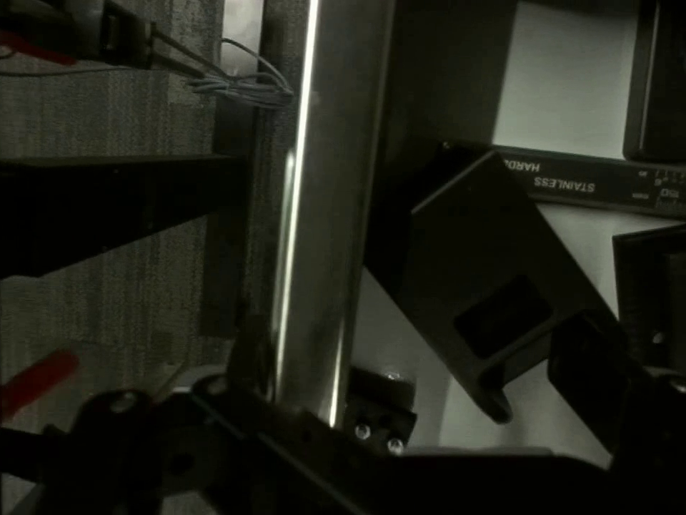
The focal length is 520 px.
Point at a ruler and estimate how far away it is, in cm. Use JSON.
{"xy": [662, 190], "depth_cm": 17.8}
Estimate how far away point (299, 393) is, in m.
0.143
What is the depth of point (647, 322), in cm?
18.7
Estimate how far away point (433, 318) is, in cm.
17.7
